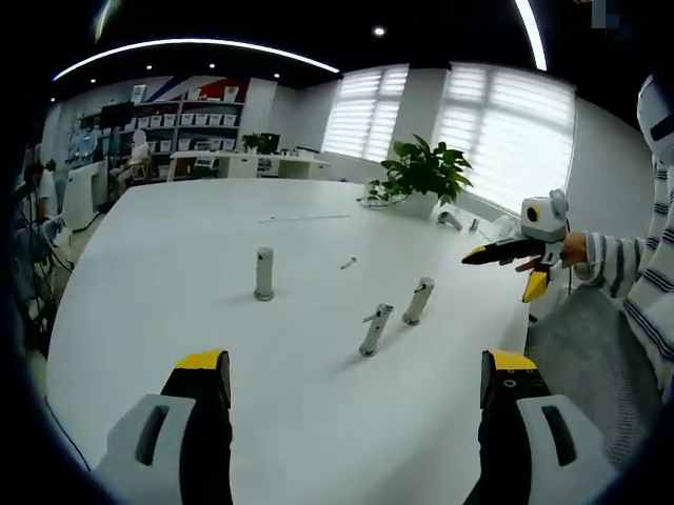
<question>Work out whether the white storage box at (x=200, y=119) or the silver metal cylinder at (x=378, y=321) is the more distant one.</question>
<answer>white storage box</answer>
